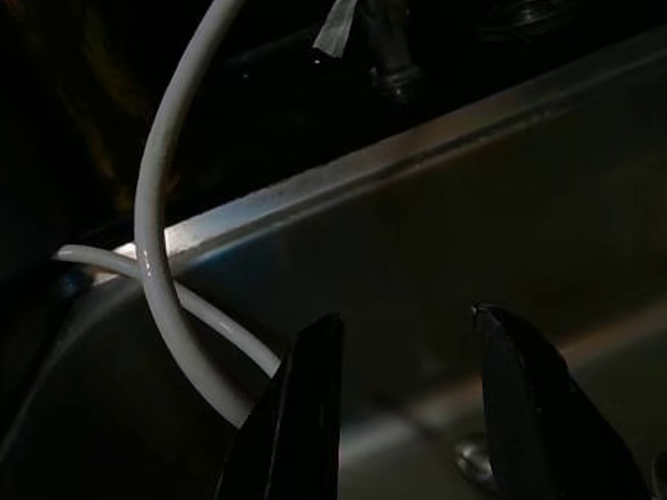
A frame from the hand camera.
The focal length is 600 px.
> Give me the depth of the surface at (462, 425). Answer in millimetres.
Approximately 447 millimetres.
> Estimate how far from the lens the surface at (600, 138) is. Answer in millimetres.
Close to 386 millimetres.
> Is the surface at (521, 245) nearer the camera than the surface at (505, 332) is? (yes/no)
no
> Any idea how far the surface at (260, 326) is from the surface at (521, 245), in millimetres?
It's about 190 millimetres.
